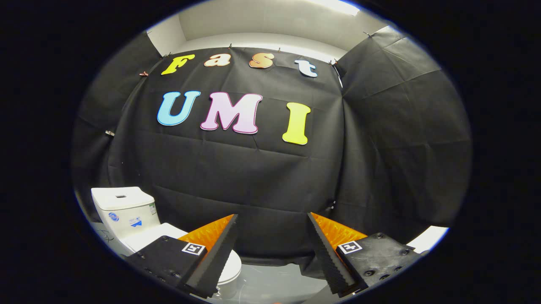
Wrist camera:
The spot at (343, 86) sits 120.4 centimeters from the camera.
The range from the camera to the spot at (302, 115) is 101.2 centimeters.
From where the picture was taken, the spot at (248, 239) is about 74.0 centimeters away.
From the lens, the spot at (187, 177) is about 71.4 centimeters away.
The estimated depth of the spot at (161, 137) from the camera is 69.8 centimeters.
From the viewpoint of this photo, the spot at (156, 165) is 66.9 centimeters away.
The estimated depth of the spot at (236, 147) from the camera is 81.3 centimeters.
